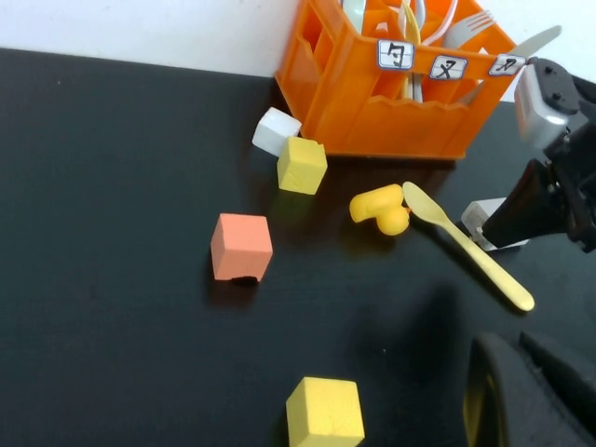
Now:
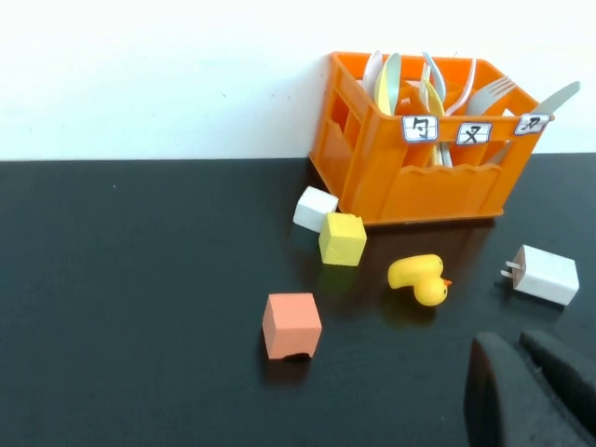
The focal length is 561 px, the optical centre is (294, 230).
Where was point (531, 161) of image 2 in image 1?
[498, 108]
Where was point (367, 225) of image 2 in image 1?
[329, 154]
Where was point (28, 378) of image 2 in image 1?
out of view
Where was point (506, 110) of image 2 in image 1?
[482, 49]
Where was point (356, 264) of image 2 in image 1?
[313, 192]
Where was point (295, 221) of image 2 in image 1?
[254, 142]
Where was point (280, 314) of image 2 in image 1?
[231, 234]
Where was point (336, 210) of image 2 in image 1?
[298, 135]
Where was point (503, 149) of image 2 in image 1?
[474, 89]
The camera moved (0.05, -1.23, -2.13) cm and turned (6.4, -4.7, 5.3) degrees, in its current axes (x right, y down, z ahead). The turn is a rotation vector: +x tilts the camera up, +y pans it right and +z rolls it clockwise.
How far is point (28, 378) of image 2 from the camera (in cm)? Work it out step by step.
In image 1: out of view, so can't triangulate
Depth by eye ≈ 39.2 cm
